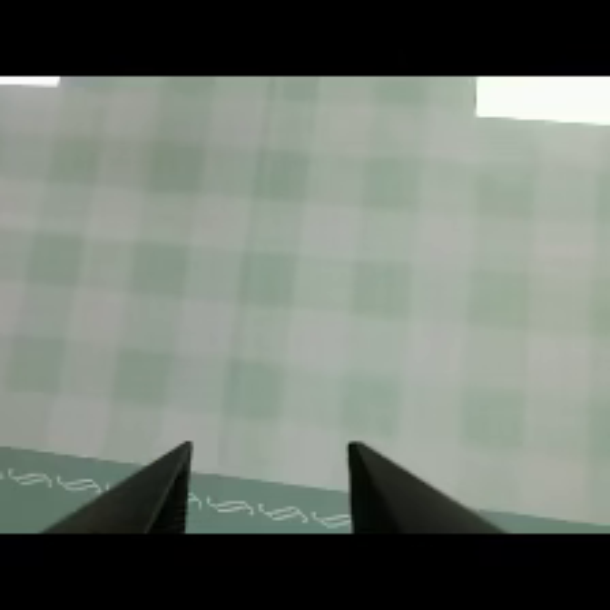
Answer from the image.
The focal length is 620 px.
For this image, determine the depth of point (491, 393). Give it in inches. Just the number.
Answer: 16.1
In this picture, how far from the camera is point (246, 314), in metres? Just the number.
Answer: 0.437
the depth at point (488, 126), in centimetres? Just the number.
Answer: 44.1
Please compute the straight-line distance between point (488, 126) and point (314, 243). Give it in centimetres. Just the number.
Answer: 14.8
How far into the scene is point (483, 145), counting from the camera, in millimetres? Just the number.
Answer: 440
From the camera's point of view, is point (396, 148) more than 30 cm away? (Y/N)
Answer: Y
